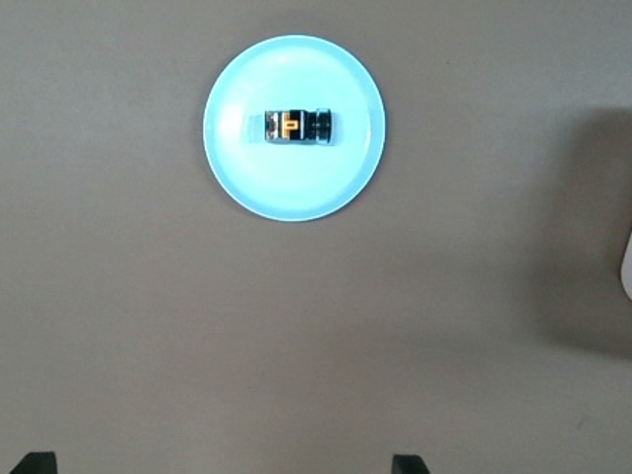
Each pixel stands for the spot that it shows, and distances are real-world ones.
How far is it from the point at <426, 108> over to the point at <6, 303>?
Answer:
509 mm
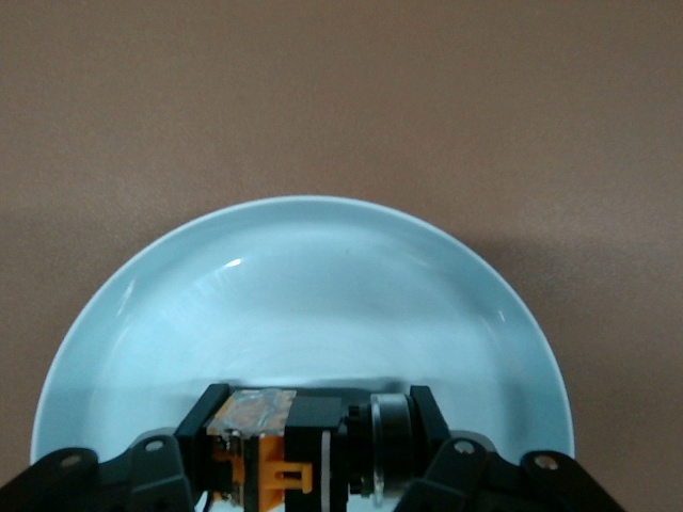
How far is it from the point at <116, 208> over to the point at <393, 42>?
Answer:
122 mm
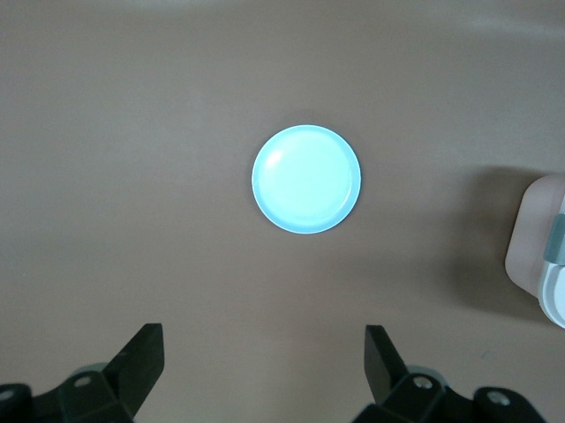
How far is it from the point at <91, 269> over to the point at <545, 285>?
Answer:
741 mm
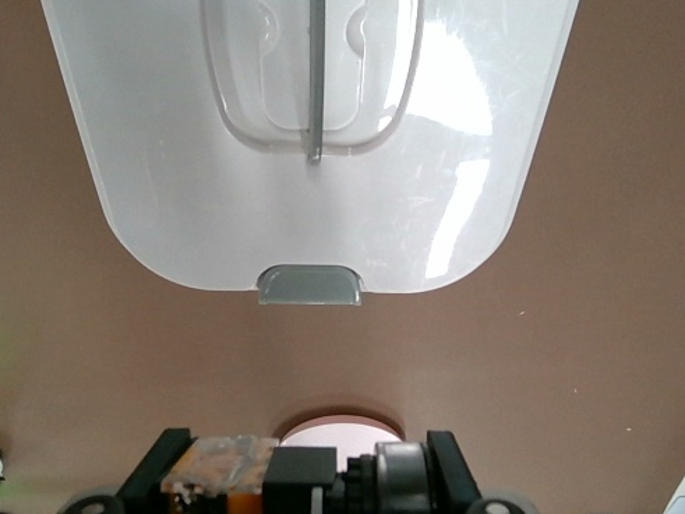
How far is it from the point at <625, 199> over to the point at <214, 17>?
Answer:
402 mm
